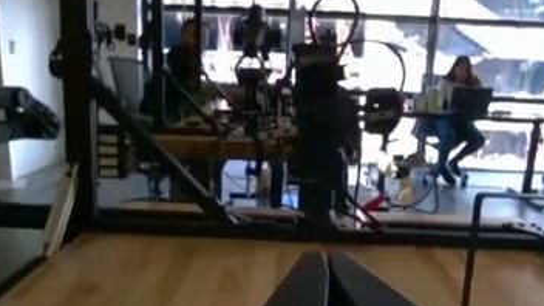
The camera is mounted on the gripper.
how much farther pixel column 215, row 130 is than pixel column 496, row 221 = 1.05 metres
proximity winner pixel column 197, row 190 vs pixel column 16, row 50 = pixel column 197, row 190
pixel column 467, row 139/pixel column 73, row 144 closer to camera = pixel column 73, row 144
pixel column 436, row 192 distance from viewpoint = 3.88 metres
